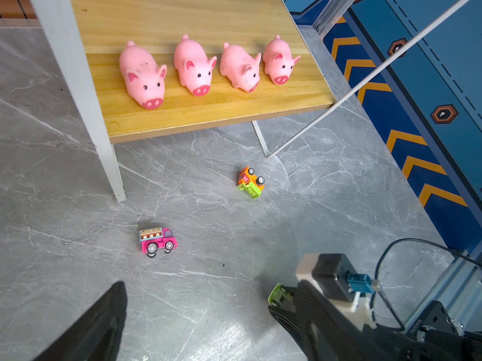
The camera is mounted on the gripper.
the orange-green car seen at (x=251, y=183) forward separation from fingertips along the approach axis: 9.7 inches
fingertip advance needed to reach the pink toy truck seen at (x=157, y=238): 5.9 inches
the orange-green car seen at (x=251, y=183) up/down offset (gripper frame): 3.1 inches down
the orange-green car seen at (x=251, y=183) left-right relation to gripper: Right
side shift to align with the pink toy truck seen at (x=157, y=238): 2.9 inches left
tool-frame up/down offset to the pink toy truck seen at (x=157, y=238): 4.1 inches down
